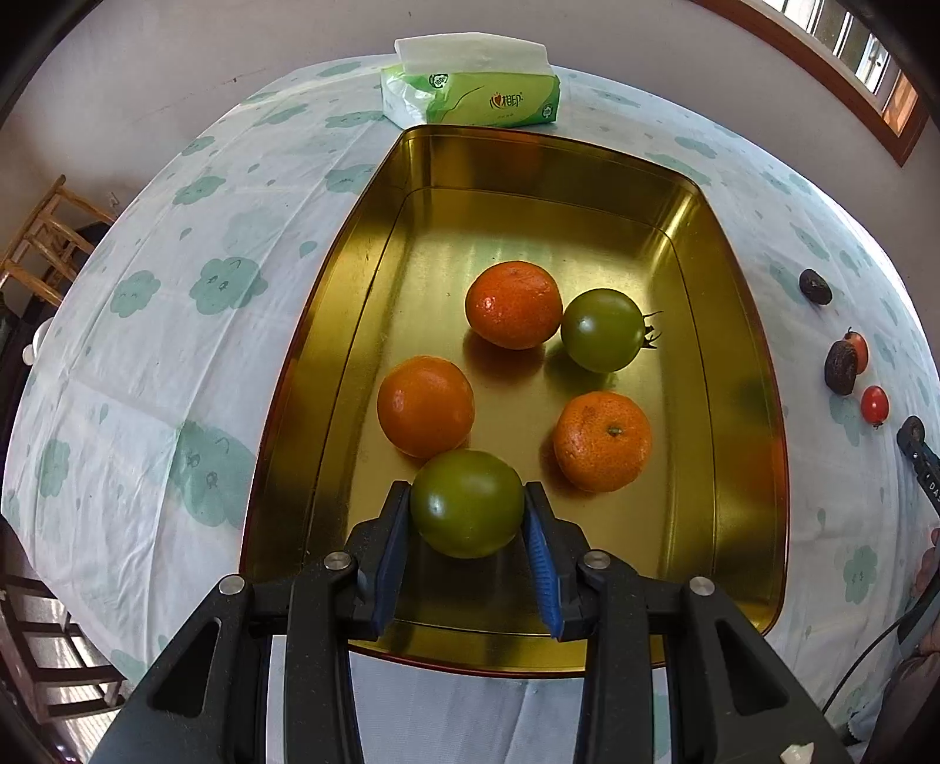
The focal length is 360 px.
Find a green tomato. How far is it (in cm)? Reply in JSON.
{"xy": [468, 499], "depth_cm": 10.1}
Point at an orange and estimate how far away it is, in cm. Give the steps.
Position in the image: (514, 301)
Edge pixels: (465, 305), (562, 305)
Span in the image = 562 - 465 = 97 px
Actual span ~ 4.0 cm
Depth = focal length * actual span / span in the image = 360 * 4.0 / 97 = 14.8 cm
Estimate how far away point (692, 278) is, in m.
0.175
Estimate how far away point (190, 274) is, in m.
0.181
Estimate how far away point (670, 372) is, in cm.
16.1
